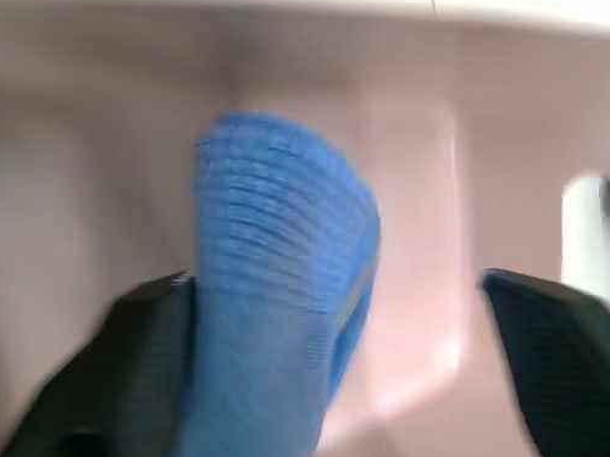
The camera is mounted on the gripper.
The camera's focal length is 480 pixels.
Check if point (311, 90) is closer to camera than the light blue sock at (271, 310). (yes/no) No
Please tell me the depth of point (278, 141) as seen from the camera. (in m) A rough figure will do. 0.09
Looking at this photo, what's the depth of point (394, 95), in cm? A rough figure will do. 20
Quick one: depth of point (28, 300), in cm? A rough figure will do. 14
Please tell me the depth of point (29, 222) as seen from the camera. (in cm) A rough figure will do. 14
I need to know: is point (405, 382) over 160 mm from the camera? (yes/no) Yes
